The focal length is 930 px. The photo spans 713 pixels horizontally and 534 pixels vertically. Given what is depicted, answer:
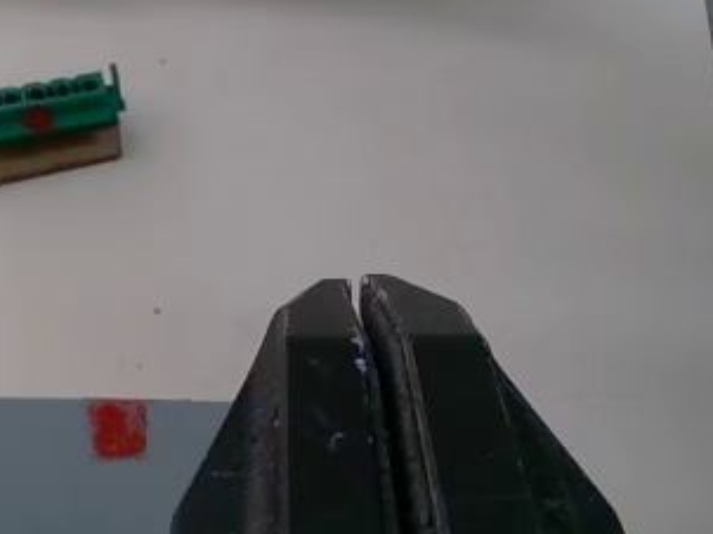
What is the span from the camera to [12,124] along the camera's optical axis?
0.24 m

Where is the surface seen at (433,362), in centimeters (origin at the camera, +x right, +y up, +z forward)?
(0.6, -0.7, 7.5)

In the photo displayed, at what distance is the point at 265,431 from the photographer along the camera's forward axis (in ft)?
0.23

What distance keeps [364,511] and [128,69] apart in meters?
0.23

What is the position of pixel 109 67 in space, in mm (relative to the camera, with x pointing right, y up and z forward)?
(-69, 56, 255)

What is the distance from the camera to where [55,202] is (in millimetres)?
243

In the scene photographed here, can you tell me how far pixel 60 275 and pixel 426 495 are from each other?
185mm

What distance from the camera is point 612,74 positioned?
30.2 centimetres

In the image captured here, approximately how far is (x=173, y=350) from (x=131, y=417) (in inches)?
2.81

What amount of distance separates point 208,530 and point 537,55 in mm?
262

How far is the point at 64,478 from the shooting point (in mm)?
146

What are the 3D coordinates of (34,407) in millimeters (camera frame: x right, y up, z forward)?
(-54, -24, 153)

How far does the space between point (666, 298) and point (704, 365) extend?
20 millimetres

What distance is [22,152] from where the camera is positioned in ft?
0.80

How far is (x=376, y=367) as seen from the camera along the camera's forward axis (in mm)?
78

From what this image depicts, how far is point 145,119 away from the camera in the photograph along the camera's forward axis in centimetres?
26.3

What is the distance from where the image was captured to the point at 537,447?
70mm
